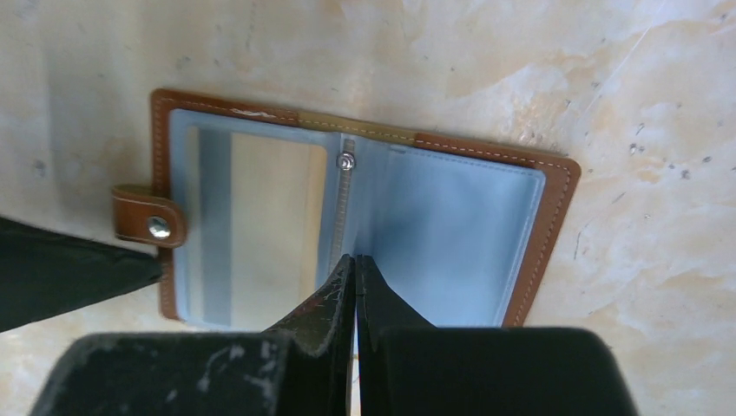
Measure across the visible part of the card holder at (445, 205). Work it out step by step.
Real span ≈ 17.2 cm
Edges: (114, 196), (545, 265)
Span in the image = √((545 − 114)² + (265 − 196)²) = 436 px
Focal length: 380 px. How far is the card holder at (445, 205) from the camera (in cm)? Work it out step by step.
Distance = focal length × real span ÷ span in the image = 380 × 17.2 ÷ 436 = 15.0 cm
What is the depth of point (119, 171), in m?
0.157
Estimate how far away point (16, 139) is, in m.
0.158
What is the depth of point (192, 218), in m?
0.158
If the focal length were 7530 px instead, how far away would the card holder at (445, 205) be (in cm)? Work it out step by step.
Distance = focal length × real span ÷ span in the image = 7530 × 17.2 ÷ 436 = 297.1 cm
